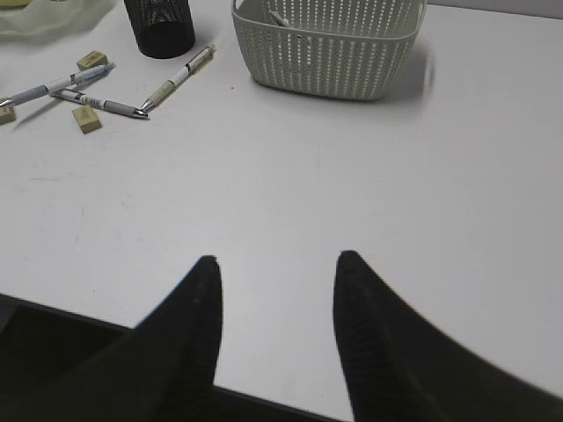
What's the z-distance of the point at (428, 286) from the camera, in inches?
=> Looks like 14.2 inches.
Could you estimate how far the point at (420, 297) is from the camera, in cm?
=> Maybe 35.4 centimeters.
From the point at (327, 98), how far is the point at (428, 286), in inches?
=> About 10.0 inches.
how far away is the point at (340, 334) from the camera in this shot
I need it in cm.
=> Its depth is about 11.0 centimeters.
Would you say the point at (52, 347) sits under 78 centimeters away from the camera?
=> no
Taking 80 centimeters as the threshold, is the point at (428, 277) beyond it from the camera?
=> no
